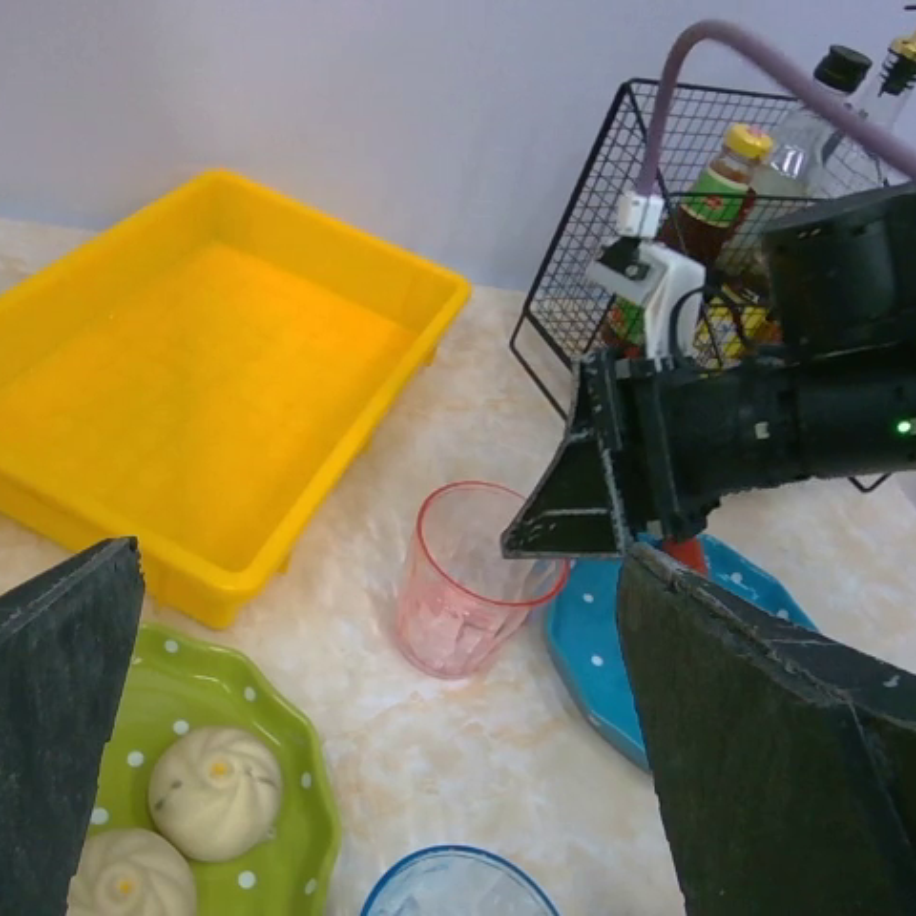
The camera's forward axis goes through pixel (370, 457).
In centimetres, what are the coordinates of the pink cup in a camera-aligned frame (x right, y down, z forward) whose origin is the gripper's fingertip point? [5.1, 5.7, 26.3]
